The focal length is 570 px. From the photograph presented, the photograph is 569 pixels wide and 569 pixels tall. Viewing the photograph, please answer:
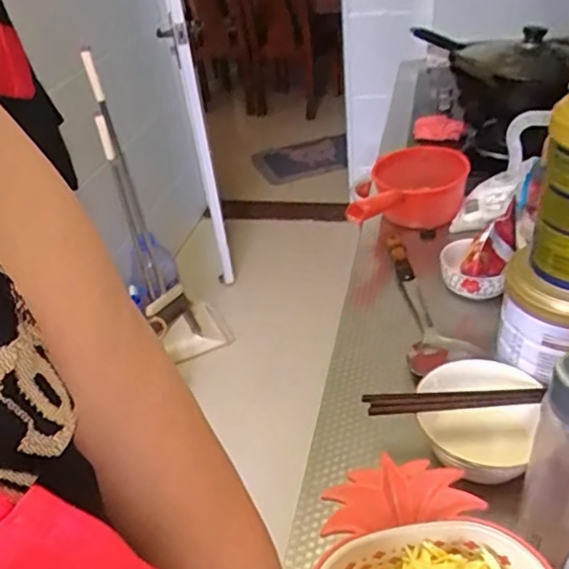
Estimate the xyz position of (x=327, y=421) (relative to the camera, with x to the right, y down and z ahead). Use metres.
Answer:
(0.052, 0.163, 0.679)

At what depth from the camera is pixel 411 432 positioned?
0.633 meters

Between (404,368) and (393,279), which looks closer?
(404,368)

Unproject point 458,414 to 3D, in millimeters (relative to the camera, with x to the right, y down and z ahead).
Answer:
(184, 138, 601)

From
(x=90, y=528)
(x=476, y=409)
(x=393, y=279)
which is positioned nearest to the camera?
(x=90, y=528)

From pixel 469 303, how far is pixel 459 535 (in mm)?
435

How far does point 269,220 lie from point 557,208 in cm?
234.6

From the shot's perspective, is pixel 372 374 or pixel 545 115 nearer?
pixel 372 374

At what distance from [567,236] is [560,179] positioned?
0.175 ft

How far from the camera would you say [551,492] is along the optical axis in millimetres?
521

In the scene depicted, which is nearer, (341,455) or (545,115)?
(341,455)

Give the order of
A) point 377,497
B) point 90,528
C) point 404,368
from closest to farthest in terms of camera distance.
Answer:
point 90,528 → point 377,497 → point 404,368

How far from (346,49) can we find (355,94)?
16.9cm

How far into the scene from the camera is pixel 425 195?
3.139 ft

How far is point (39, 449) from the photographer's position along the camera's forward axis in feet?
0.557

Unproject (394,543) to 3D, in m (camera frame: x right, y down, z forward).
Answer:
(0.092, 0.216, 0.474)

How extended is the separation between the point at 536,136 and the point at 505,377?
562 millimetres

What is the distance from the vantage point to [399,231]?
1.010 m

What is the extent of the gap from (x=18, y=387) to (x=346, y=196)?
266.1 cm

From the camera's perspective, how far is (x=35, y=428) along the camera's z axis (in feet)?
0.557

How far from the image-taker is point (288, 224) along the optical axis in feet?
9.092

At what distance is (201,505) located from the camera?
10.29 inches

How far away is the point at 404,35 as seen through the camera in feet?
5.637
